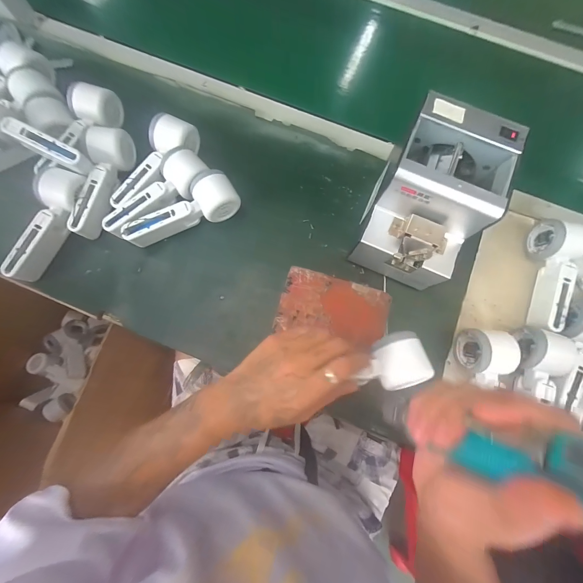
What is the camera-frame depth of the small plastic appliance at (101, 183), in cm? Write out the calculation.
Edges: (114, 128), (91, 240)
Real size across the line of sight: about 16.7 cm
Size in the image = sqrt((114 - 91)^2 + (240 - 128)^2) = 114 px
Focal length: about 280 px
Depth = focal length * real size / size in the image = 280 * 16.7 / 114 = 41.0 cm
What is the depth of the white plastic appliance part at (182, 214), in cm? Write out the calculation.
Edges: (133, 245), (231, 184)
Real size across the line of sight: about 16.8 cm
Size in the image = sqrt((231 - 133)^2 + (245 - 184)^2) = 115 px
Depth = focal length * real size / size in the image = 280 * 16.8 / 115 = 40.9 cm
